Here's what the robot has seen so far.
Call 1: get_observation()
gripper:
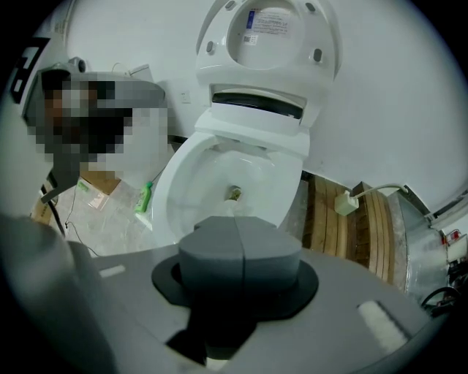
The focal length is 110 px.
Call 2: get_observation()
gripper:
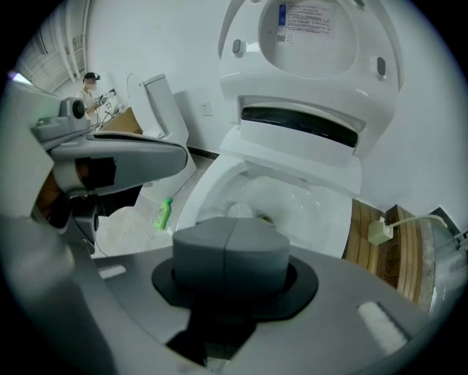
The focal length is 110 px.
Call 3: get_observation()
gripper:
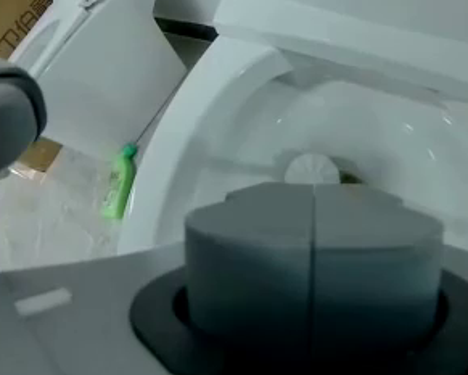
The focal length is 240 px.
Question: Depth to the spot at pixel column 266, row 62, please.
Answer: 0.250 metres.

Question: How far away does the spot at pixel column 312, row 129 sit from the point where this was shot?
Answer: 0.355 metres.

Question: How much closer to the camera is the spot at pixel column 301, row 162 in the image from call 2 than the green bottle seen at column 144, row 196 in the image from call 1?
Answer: 0.412 metres.

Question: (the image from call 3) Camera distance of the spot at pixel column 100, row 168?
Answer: 0.899 metres.

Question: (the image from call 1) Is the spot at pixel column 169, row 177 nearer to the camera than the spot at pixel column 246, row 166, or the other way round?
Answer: The spot at pixel column 169, row 177.

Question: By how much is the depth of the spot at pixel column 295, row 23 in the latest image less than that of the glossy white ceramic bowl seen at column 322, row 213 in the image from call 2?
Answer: 0.031 metres.

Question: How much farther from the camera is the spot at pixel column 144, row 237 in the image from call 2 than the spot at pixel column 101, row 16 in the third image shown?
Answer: 0.115 metres.

